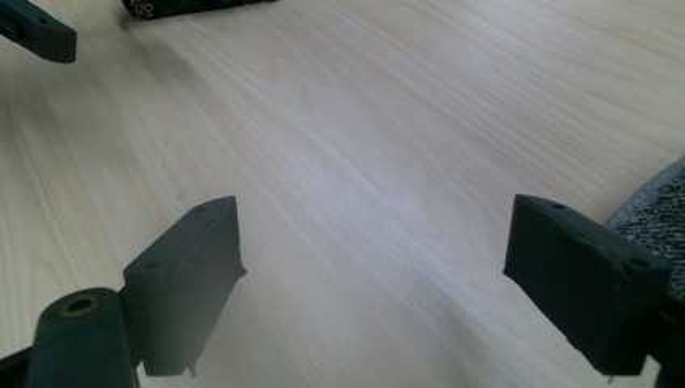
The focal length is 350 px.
Operator: What is the distance between the camera and the grey cloth seen at (658, 212) (metres)? Tell me briefly.
Robot: Close to 0.134m.
Operator: What is the distance between the camera and the spot at (428, 21) (metres)? Tell me briefly.
Robot: Close to 0.236m.
Operator: What is the distance between the camera and the spot at (155, 141) (metres)? Tell me briefly.
Robot: Close to 0.216m.
Operator: What is the distance between the camera and the spot at (682, 133) (metres)? Tell me briefly.
Robot: Close to 0.170m.
